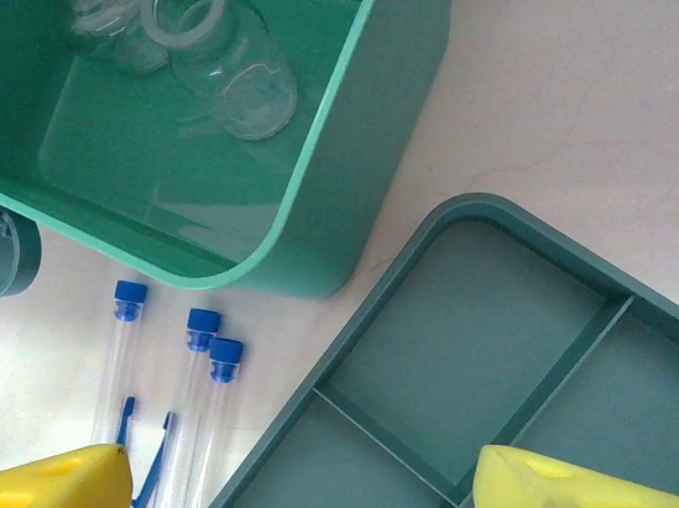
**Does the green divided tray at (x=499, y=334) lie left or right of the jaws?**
right

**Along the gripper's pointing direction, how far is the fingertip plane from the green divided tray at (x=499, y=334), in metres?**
0.112 metres

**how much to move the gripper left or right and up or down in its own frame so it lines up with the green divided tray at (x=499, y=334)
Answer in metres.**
0.085 metres to the right / 0.036 metres down

